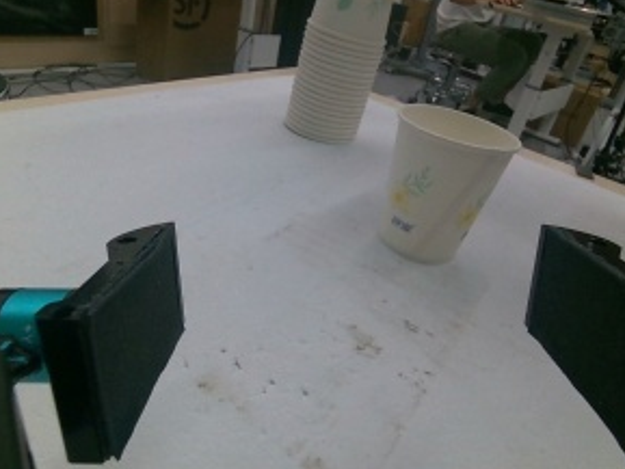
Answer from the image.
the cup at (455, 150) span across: 5.8 centimeters
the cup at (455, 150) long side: 9.8 centimeters
